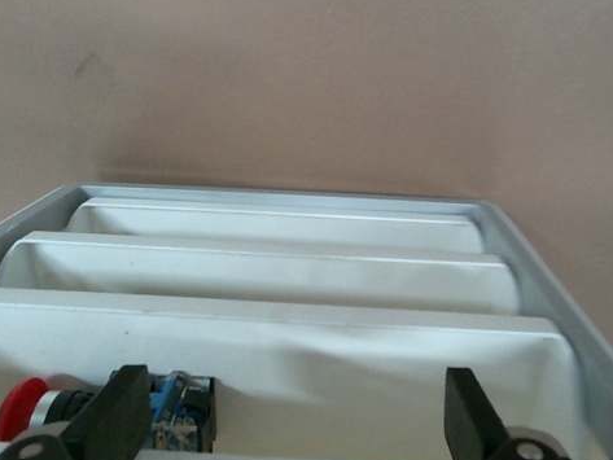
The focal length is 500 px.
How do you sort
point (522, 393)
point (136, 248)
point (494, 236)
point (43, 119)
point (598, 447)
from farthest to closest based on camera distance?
point (43, 119) > point (494, 236) > point (136, 248) > point (522, 393) > point (598, 447)

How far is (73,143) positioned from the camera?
0.337 metres

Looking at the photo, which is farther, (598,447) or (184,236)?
(184,236)

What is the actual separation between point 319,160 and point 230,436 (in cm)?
17.4

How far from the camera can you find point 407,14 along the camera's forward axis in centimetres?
28.2

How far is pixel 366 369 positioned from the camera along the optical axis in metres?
0.198

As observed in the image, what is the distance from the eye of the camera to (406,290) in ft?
0.826

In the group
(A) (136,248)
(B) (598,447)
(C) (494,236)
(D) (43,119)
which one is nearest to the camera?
(B) (598,447)

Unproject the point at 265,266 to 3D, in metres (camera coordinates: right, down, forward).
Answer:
(-0.021, 0.018, 0.259)

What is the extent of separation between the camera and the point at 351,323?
191 millimetres

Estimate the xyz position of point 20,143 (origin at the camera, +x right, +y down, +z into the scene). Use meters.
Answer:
(-0.192, -0.059, 0.341)

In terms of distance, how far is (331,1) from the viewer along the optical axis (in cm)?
28.3

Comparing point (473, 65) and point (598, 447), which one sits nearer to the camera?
point (598, 447)

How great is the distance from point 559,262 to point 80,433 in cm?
31.2

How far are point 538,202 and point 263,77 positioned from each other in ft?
0.634

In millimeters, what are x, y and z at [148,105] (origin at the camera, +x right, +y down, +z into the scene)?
(-101, -80, 321)

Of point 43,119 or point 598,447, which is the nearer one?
point 598,447

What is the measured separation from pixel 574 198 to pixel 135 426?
289 mm

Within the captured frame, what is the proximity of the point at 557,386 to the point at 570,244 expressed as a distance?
0.568ft

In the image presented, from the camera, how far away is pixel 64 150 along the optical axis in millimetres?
340

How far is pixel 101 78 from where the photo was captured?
0.317m

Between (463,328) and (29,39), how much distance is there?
305 millimetres

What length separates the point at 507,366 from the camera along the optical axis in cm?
19.2
